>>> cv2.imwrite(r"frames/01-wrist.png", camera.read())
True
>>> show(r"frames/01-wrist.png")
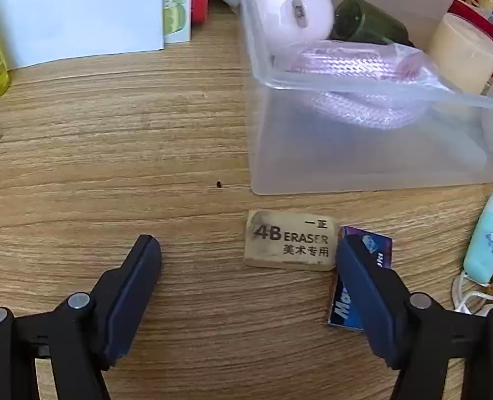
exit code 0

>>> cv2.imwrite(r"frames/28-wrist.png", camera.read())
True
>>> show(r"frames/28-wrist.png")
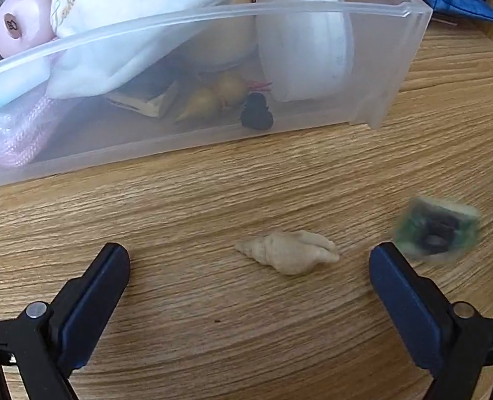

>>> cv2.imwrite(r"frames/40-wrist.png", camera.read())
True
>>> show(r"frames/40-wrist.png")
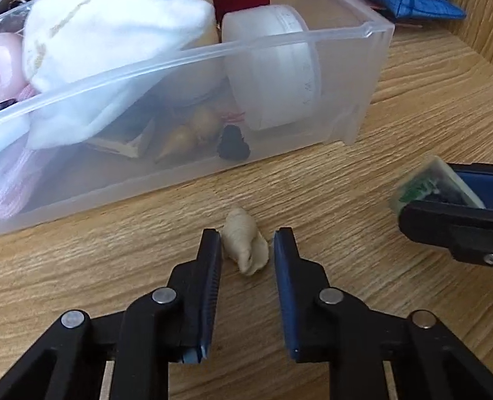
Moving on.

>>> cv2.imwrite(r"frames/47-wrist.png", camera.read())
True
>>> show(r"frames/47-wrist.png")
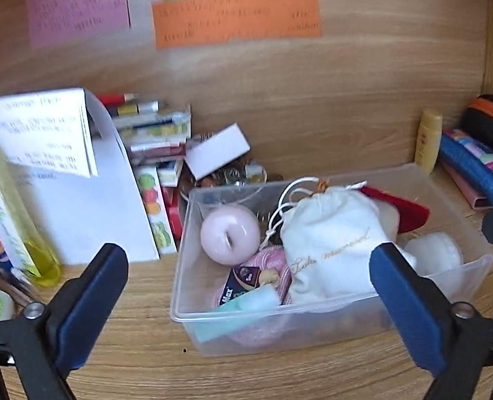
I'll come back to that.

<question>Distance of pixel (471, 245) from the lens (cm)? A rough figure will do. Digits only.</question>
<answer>22</answer>
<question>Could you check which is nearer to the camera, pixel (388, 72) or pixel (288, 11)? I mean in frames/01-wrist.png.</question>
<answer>pixel (388, 72)</answer>
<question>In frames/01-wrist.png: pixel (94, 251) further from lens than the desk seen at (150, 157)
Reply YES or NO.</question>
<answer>NO.</answer>
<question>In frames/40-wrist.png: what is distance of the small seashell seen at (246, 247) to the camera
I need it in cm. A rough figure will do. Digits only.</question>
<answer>13</answer>
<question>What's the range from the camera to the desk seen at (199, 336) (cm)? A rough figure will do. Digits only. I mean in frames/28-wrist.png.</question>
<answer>11</answer>
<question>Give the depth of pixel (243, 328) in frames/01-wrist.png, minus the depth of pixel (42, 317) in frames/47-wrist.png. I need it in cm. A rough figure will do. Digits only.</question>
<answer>5</answer>
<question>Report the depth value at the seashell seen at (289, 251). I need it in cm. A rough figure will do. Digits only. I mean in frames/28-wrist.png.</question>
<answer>11</answer>
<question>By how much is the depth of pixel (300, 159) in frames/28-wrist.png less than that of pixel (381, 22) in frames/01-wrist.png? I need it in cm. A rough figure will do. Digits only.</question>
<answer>3</answer>
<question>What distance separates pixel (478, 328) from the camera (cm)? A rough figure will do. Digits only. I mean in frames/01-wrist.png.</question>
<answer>6</answer>
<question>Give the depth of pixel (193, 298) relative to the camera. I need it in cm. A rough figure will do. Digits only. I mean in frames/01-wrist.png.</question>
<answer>12</answer>
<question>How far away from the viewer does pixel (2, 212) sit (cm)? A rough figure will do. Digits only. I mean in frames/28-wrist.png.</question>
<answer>13</answer>
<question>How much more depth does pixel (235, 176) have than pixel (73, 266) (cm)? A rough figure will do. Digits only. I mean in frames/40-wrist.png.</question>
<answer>3</answer>
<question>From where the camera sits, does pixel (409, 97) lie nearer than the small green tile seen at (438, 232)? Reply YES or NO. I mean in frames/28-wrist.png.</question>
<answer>NO.</answer>
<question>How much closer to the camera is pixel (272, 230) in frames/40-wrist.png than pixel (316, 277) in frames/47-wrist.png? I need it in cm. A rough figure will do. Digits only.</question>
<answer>9</answer>
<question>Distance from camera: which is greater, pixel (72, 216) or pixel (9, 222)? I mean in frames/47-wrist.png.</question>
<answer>pixel (72, 216)</answer>
